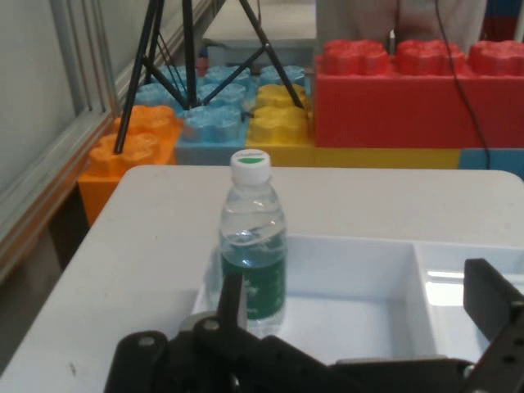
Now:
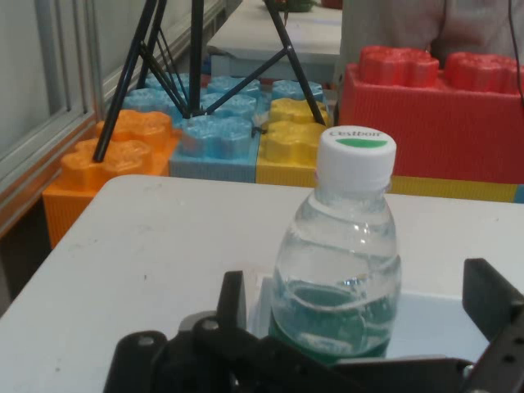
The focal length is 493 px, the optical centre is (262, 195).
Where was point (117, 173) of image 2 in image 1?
[133, 162]
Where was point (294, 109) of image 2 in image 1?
[277, 94]
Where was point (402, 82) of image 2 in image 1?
[357, 72]
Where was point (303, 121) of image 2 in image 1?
[284, 105]
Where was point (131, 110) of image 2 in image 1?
[141, 106]
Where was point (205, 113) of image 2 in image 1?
[202, 104]
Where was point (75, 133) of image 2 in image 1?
[98, 130]
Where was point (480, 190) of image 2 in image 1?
[429, 155]
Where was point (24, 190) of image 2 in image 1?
[64, 180]
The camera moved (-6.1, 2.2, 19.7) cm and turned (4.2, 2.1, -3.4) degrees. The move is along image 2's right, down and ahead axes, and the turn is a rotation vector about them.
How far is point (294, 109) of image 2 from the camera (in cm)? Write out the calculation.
Match in image 1: (277, 94)
Lens distortion: small
With the camera's turn undone = (277, 94) rotated by (-4.2, -2.1, 3.4) degrees = (264, 132)
Shift in x = 264 - 294 = -30 px
Pixels from centre = 264 - 262 = 2 px
Depth = (focal length × move right - pixels from centre × move ahead) / shift = (493 × (-6.1) - 2 × 19.7) / (-30) = (-3007.3 - 39.4) / (-30) = -3046.7 / (-30) = 101.6 cm
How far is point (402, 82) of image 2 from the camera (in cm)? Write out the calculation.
Match in image 1: (357, 72)
Lens distortion: small
With the camera's turn undone = (357, 72) rotated by (-4.2, -2.1, 3.4) degrees = (343, 116)
Shift in x = 343 - 402 = -59 px
Pixels from centre = 343 - 262 = 81 px
Depth = (focal length × move right - pixels from centre × move ahead) / shift = (493 × (-6.1) - 81 × 19.7) / (-59) = (-3007.3 - 1595.7) / (-59) = -4603 / (-59) = 78.0 cm
